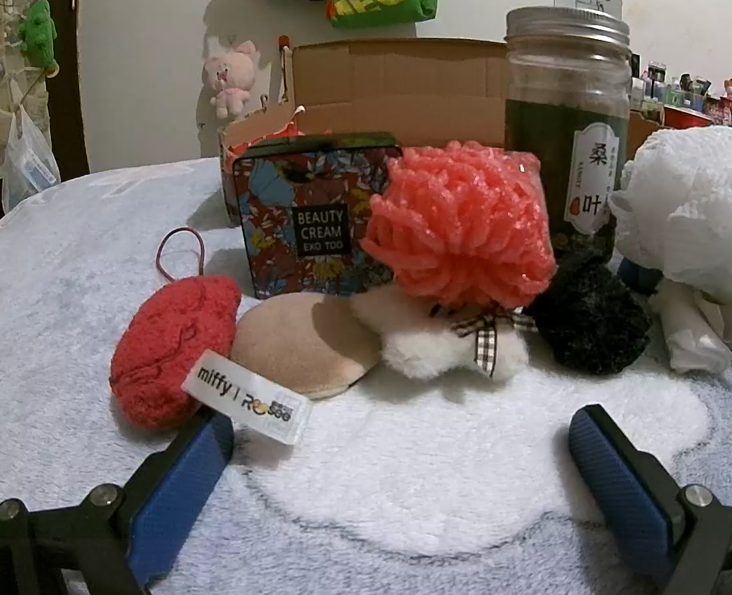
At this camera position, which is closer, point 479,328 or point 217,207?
point 479,328

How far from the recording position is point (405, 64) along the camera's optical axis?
1.387ft

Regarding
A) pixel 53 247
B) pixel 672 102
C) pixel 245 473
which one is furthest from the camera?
pixel 672 102

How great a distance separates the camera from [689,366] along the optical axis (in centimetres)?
11.2

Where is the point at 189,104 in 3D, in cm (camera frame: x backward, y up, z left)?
(-120.9, 66.4, 62.9)

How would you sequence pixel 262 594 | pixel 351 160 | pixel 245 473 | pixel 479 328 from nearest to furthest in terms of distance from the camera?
pixel 262 594 < pixel 245 473 < pixel 479 328 < pixel 351 160

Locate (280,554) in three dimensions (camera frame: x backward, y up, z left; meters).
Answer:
(-0.078, -0.058, 0.021)

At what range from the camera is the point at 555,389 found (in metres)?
0.119

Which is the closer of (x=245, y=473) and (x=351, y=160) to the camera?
(x=245, y=473)

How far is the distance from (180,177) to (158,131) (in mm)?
1114

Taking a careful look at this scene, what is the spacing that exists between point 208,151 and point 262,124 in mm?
1140

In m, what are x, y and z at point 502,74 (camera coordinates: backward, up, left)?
(-0.421, 0.272, -0.161)

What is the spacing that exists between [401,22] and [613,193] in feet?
3.778

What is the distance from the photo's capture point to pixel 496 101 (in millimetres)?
438

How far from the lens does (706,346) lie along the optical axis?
107mm

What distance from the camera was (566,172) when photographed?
0.459ft

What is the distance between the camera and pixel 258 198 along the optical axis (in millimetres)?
157

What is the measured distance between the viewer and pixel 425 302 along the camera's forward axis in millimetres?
127

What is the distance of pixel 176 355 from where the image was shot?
0.339 feet

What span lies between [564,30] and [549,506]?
159 millimetres

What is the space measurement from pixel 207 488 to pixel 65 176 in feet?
5.175

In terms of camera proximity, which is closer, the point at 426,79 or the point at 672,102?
the point at 426,79

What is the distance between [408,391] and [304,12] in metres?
1.353
